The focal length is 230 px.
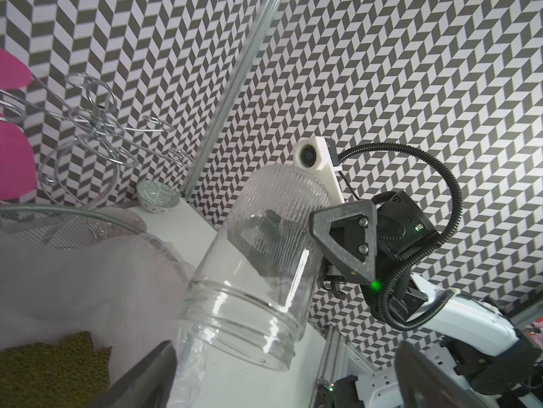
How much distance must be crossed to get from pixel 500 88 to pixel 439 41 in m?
0.162

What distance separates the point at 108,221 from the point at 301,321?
0.895 ft

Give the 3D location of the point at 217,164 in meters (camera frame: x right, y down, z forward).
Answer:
(-0.186, -0.126, 0.808)

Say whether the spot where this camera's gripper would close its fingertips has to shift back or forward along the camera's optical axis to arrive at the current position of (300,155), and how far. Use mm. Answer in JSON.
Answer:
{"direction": "forward", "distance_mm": 154}

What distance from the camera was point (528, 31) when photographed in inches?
18.74

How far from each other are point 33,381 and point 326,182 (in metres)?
0.423

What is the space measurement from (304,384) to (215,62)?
811mm

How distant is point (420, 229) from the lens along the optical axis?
9.97 inches

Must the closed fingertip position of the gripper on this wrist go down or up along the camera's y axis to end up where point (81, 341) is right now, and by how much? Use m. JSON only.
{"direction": "down", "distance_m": 0.132}

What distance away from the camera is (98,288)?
303 mm

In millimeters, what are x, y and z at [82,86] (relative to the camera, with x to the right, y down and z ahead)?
(-327, -188, 407)

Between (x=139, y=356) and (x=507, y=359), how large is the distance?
0.496 meters

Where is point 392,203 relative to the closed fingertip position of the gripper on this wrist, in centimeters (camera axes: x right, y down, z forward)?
(13.6, -5.5, 16.5)

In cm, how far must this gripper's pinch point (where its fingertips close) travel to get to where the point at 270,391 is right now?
53.2

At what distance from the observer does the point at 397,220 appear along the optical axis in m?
0.254

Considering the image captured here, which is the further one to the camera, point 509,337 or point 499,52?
point 499,52

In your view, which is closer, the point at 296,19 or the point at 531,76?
the point at 531,76

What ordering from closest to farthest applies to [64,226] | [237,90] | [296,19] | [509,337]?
[64,226] < [509,337] < [296,19] < [237,90]

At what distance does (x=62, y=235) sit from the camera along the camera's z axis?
0.839 feet

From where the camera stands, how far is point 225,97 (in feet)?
2.365

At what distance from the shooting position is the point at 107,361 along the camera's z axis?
319 mm

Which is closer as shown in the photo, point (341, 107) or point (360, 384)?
point (360, 384)

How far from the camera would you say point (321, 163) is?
229mm

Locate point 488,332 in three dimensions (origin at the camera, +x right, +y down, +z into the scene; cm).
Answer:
(30.6, 17.0, 31.0)

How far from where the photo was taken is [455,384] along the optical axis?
6.5 cm

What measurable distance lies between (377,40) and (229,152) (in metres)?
0.496

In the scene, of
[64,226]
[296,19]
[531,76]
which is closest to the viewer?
[64,226]
